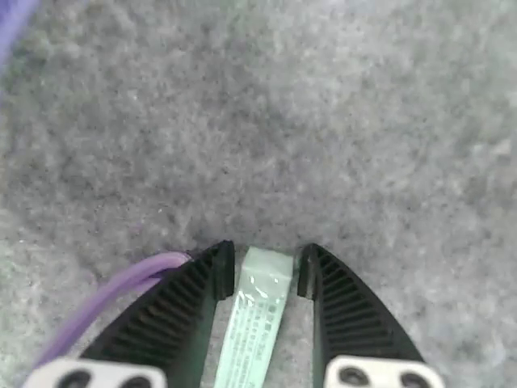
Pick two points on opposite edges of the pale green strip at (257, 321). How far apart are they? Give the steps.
Real size: about 1.6 cm
Edge pixels: (230, 315), (279, 327)
Size in the image = sqrt((279 - 230)^2 + (327 - 315)^2) = 50 px
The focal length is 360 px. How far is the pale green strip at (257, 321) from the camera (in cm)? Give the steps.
Depth = focal length * real size / size in the image = 360 * 1.6 / 50 = 11.5 cm
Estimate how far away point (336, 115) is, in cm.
10.8
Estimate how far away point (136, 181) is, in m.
0.120
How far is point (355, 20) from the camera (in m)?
0.101
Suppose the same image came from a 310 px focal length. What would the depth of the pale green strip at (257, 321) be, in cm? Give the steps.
Depth = focal length * real size / size in the image = 310 * 1.6 / 50 = 9.9 cm
